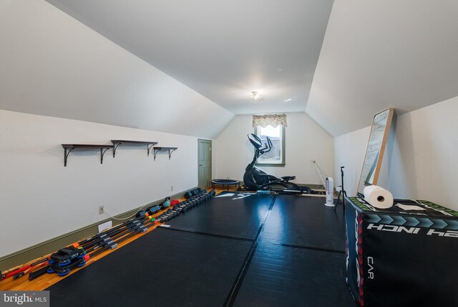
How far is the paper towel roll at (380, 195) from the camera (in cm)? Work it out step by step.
Endpoints: (364, 197), (393, 197)
Real size ≈ 23.8 cm
Size in pixels = 393 - 364 = 29 px
Focal length ≈ 180 px
Depth = focal length · real size / size in pixels = 180 · 23.8 / 29 = 147.7 cm
